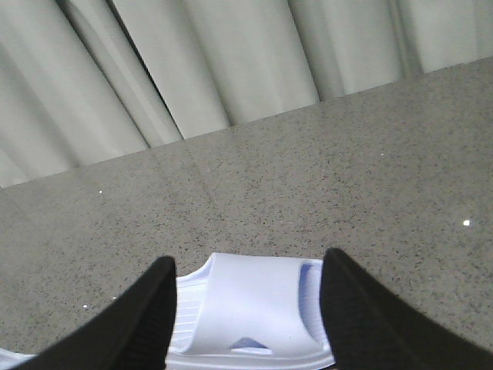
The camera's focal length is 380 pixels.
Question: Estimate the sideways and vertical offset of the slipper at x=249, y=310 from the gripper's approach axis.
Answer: 0.1cm right, 12.3cm down

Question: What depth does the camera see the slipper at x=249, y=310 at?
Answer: 28.5cm

